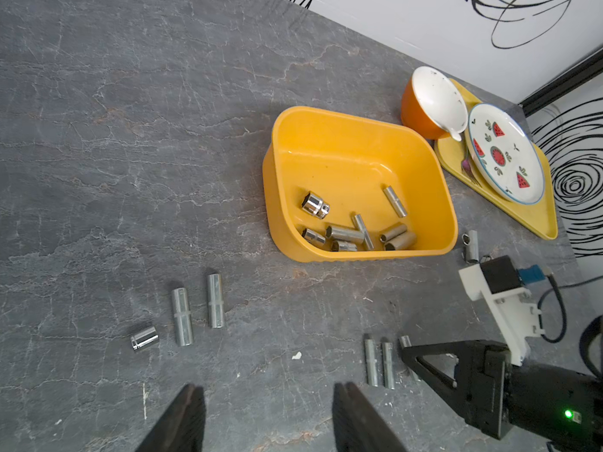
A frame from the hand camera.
sensor-to-spot at pixel (127, 293) distance = 24.2 cm
depth offset the storage box at (341, 157) relative to the spot at pixel (143, 139) = 11.8 cm
the spot at pixel (533, 234) depth estimate = 60.3 cm
Euclidean the spot at pixel (538, 202)–the storage box at (341, 157) = 42.3 cm
the spot at pixel (538, 202) camera depth = 59.3 cm
the spot at pixel (595, 280) range from camera = 66.7 cm
the spot at pixel (122, 146) range from camera = 28.1 cm
